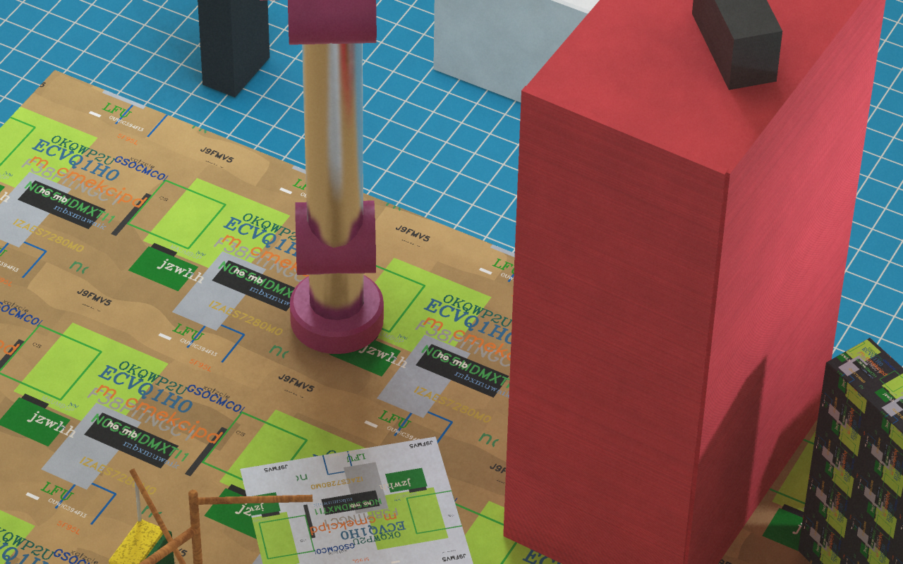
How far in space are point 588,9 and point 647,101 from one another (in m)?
2.08

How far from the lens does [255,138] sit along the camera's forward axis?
5007mm

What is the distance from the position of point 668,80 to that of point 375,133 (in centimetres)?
222.4

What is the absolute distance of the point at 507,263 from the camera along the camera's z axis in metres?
3.53

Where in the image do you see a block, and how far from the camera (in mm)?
(741,39), 2769 mm

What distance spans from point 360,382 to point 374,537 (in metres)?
0.21

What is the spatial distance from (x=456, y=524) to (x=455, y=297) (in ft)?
1.06

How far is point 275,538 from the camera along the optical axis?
3254 millimetres

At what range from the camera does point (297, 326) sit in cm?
342.8

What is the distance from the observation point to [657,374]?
2959 mm

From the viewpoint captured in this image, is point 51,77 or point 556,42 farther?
point 556,42

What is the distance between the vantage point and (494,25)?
4979mm

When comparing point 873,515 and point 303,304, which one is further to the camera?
point 303,304

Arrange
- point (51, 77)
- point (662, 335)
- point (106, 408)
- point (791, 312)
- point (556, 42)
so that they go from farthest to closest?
point (556, 42)
point (51, 77)
point (106, 408)
point (791, 312)
point (662, 335)

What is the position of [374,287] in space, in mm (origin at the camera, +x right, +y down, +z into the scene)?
(-84, 7, 3452)

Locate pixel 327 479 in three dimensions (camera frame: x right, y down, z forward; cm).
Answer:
(-12.9, 20.6, 331.0)

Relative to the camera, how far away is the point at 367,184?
4.94 m

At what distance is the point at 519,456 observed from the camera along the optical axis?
10.359 ft
